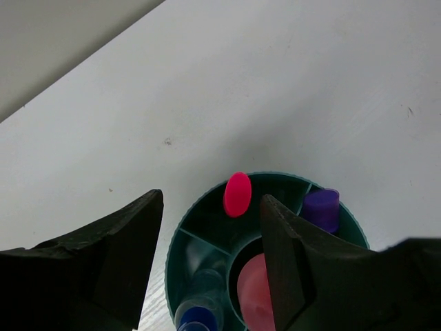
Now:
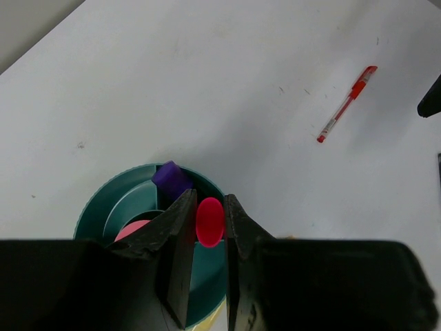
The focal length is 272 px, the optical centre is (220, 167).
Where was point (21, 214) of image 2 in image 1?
[95, 206]
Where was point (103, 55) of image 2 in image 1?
[205, 42]
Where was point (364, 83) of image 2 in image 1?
out of view
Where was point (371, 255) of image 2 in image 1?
on the gripper
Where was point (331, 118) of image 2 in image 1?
out of view
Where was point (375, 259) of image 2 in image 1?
on the gripper
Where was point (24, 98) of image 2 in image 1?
[116, 80]
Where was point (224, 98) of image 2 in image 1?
[338, 112]
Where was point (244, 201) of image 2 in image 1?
hidden
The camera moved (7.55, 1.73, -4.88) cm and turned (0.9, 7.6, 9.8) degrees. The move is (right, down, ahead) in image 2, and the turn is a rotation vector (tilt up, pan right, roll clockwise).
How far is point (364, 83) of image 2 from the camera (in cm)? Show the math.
Match in image 1: out of view, so can't triangulate
Depth by eye ≈ 38.8 cm
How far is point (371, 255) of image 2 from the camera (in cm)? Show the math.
Match in image 1: it moves with the camera, so can't triangulate
Depth by eye ≈ 3.3 cm
